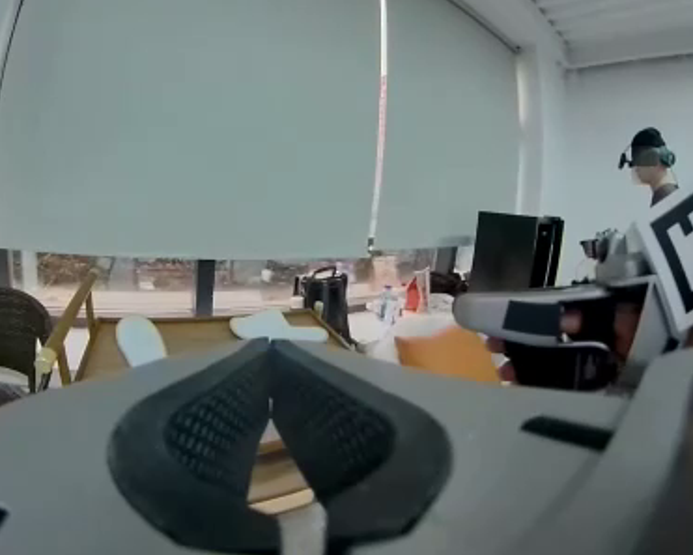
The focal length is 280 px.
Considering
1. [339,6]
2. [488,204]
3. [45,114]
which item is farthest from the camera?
[488,204]

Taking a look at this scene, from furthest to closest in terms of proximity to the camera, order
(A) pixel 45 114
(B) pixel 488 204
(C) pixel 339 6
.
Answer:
(B) pixel 488 204 → (C) pixel 339 6 → (A) pixel 45 114

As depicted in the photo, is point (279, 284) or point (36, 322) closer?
point (36, 322)

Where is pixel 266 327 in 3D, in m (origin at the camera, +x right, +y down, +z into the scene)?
(-0.215, 0.146, 0.777)

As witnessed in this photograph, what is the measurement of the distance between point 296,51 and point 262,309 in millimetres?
1292

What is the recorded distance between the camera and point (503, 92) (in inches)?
82.93

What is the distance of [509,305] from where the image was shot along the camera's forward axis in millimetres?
178

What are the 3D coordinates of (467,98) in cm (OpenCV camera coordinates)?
(95.4, -121.8, 179.0)

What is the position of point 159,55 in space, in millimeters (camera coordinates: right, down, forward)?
(-664, -813, 672)

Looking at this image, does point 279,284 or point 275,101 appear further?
point 279,284

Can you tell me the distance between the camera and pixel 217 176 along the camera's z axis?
971 mm

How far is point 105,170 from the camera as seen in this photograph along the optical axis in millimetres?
715

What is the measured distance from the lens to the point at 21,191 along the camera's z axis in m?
0.546

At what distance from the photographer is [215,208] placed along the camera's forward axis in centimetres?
101.0

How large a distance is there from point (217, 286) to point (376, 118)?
1222 mm

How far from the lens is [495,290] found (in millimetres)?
1728

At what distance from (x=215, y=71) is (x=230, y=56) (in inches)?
3.83

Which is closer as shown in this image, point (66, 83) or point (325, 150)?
point (66, 83)

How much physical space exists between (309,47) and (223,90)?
484mm

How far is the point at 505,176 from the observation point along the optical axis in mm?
2346

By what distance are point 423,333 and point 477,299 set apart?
4.198 feet

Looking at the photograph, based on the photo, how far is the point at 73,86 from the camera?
1.742ft

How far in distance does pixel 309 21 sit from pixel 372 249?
1.213 meters
